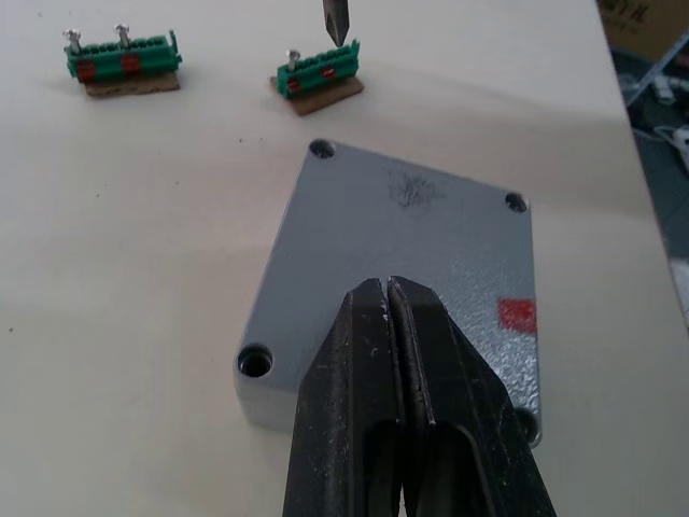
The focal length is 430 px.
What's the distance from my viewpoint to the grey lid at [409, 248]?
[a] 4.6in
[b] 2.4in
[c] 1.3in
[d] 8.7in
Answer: [a]
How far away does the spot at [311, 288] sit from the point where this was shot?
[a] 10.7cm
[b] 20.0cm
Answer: [a]
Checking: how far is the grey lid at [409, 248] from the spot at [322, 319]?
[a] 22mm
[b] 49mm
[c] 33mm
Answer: [c]
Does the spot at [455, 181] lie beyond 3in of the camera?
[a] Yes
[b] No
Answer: [a]
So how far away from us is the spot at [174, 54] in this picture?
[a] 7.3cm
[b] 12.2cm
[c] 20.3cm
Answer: [c]
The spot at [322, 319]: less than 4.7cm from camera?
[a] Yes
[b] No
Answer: [b]
